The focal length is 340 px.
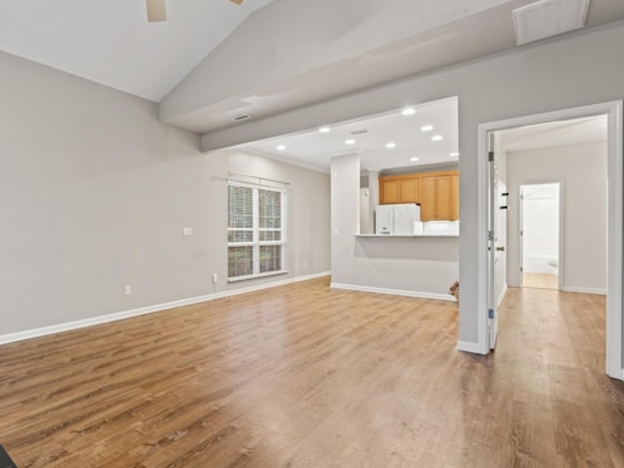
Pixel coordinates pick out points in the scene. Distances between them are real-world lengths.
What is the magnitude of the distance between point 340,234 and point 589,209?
456 centimetres

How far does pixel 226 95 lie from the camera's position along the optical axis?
159 inches

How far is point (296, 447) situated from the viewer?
5.98ft

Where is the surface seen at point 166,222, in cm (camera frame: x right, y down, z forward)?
(-225, -17, 506)

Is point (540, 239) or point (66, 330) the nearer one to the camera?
point (66, 330)

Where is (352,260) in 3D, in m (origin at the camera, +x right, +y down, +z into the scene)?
(0.77, 0.55, 7.03)

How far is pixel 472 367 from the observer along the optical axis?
3.03 m

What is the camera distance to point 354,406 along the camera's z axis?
90.2 inches

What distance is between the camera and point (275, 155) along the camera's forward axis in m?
7.32

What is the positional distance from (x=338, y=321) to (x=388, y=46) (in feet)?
10.1

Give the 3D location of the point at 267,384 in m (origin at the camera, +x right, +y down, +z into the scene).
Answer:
(-0.35, 1.14, 2.58)

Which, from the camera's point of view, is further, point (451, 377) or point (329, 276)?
point (329, 276)

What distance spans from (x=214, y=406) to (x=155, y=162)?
3850mm

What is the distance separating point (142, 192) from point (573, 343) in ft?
17.8

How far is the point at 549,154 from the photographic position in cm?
713

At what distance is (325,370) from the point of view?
2880 mm

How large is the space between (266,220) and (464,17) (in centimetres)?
539

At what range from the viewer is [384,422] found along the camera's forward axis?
2.12m

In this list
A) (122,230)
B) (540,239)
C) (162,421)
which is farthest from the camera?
(540,239)

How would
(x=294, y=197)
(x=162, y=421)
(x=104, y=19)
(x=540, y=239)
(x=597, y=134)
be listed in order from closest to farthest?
(x=162, y=421), (x=104, y=19), (x=597, y=134), (x=294, y=197), (x=540, y=239)

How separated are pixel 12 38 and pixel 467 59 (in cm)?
449

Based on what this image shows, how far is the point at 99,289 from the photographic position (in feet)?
13.8

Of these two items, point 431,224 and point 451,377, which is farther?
point 431,224
